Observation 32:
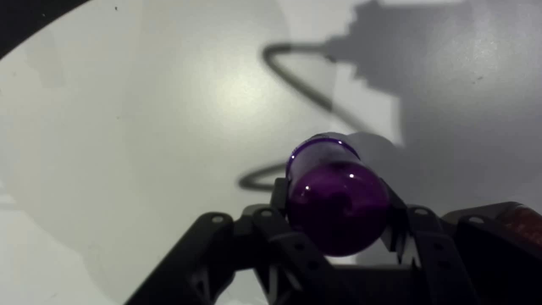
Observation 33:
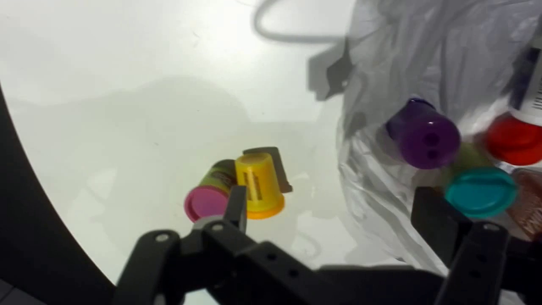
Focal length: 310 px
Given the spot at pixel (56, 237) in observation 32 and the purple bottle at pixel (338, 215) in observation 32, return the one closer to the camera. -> The purple bottle at pixel (338, 215) in observation 32
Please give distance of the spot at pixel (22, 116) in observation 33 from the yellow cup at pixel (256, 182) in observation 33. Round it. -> Around 28 cm
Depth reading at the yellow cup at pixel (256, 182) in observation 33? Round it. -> Around 30 cm
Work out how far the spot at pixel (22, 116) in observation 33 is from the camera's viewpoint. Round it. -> Around 35 cm
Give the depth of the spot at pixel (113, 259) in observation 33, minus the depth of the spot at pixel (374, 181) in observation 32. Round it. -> 32 cm
